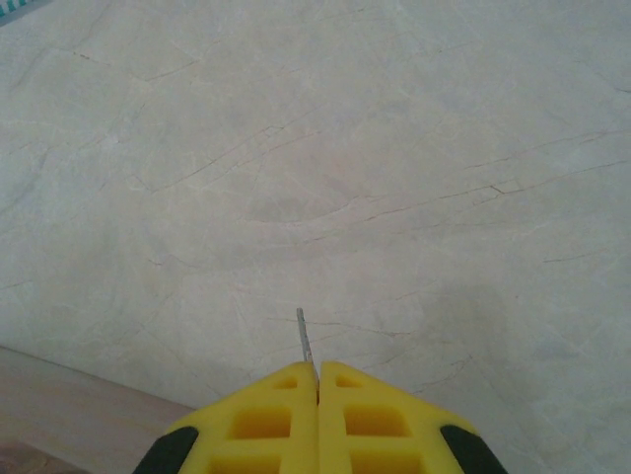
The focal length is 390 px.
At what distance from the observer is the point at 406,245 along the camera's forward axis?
0.509 ft

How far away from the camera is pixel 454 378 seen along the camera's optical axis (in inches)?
5.55

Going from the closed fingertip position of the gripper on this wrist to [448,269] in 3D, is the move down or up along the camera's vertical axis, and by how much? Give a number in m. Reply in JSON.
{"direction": "up", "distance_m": 0.023}

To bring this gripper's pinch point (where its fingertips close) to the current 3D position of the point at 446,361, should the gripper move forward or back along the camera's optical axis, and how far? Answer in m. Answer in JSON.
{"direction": "forward", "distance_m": 0.050}

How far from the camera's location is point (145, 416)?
0.583 feet

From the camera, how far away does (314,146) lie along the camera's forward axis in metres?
0.178

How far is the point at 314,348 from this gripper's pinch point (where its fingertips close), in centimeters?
6.9

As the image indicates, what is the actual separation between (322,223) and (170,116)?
0.111 meters

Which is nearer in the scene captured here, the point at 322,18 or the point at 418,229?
the point at 418,229

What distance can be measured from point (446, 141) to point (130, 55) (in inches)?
7.62

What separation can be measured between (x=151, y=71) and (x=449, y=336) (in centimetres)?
21.2

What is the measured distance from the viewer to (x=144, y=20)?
0.765 feet

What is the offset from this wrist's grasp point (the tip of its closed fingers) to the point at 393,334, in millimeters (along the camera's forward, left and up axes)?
(58, -31, -2)

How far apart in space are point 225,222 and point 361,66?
3.79 inches

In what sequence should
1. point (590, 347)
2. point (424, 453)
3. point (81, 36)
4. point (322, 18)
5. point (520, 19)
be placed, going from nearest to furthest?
point (424, 453)
point (590, 347)
point (520, 19)
point (322, 18)
point (81, 36)

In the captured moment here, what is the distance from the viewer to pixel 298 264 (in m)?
0.170

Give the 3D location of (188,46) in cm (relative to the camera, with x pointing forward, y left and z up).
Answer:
(21.6, 6.9, 10.8)

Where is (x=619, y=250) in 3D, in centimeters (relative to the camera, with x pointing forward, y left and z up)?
(13.0, -10.5, -0.4)

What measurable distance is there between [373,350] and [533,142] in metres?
0.100

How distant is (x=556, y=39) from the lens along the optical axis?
0.488 ft

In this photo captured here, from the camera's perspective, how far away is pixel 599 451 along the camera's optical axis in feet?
0.402

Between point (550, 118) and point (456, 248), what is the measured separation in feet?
0.197

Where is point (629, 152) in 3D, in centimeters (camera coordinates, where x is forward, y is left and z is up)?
(13.4, -11.1, 3.0)

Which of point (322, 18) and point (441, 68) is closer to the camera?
point (441, 68)

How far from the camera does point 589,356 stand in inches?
5.03

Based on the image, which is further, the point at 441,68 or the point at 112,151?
the point at 112,151

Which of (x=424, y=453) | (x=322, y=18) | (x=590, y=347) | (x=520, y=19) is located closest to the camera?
(x=424, y=453)
